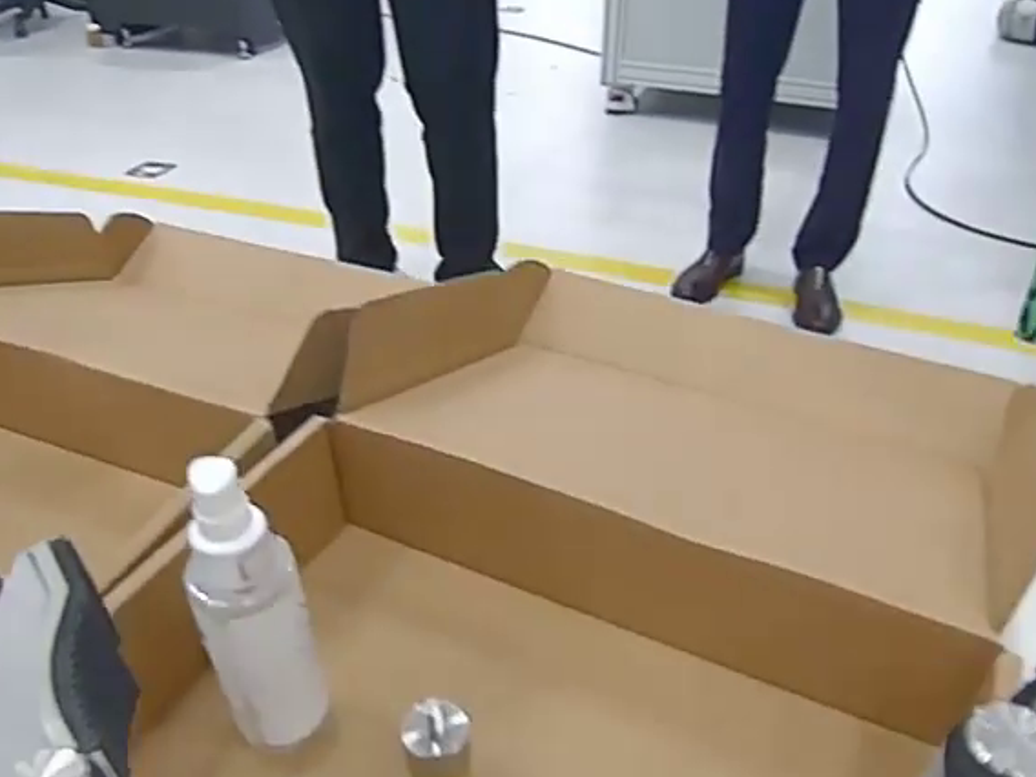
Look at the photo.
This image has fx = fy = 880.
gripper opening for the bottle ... 1.5 inches
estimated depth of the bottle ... 12.4 inches
